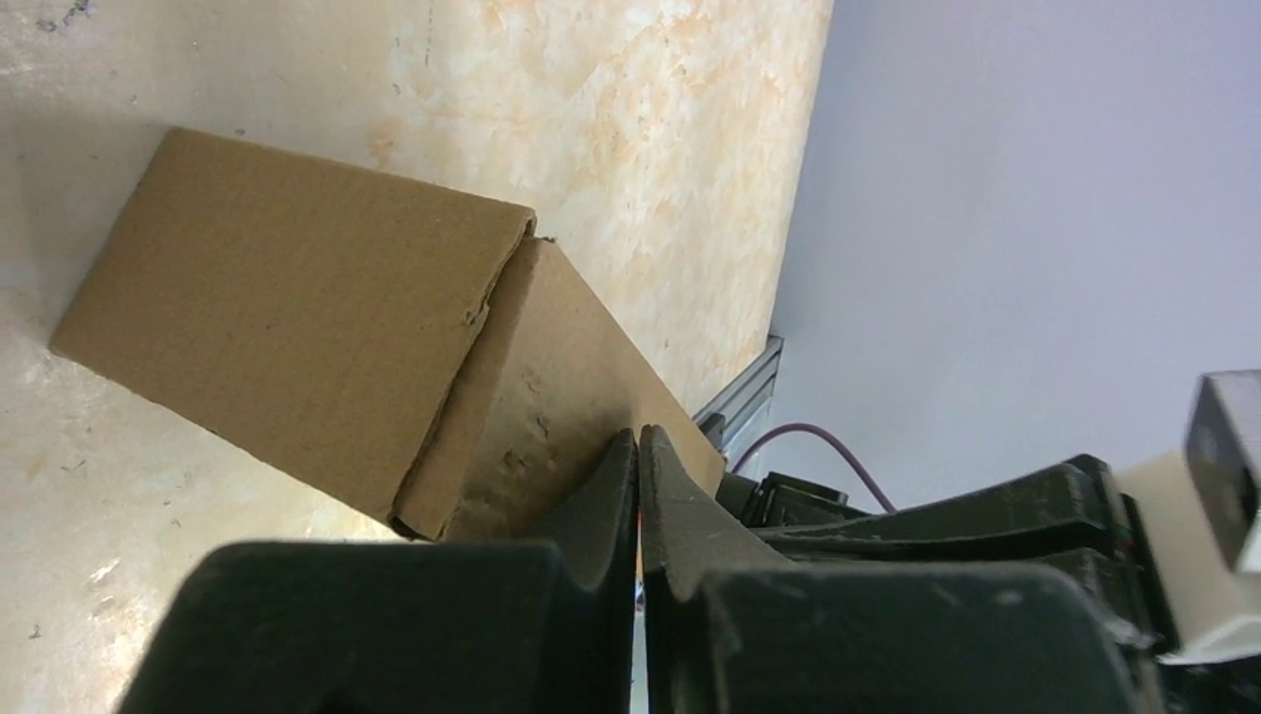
[request] Let's figure out how wide the box is. [centimetres] Round it.
[reply] 5 centimeters
[request] What is the longest measurement of the box? [centimetres] Round it.
[reply] 11 centimeters
